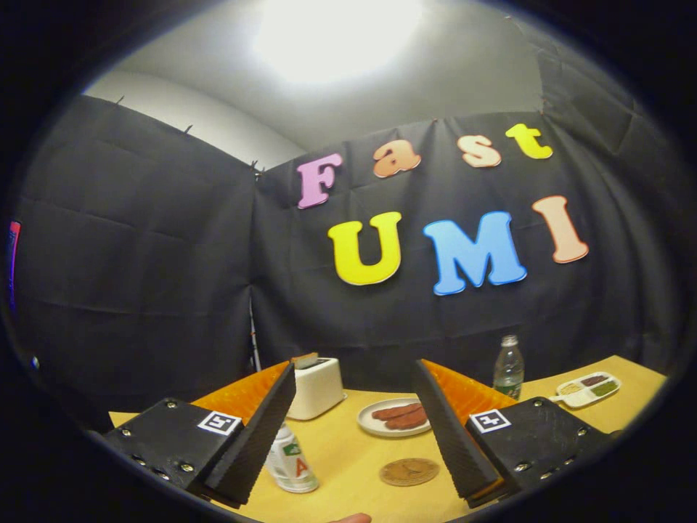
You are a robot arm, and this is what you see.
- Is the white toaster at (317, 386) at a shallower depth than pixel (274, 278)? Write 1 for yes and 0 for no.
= 1
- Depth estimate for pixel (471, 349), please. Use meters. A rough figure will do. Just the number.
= 0.66
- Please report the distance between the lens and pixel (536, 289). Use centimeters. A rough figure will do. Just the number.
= 62
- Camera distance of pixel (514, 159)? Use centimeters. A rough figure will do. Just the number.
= 74
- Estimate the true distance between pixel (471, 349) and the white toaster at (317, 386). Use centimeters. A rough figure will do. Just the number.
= 51
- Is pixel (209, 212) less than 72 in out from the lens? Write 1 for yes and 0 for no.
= 1
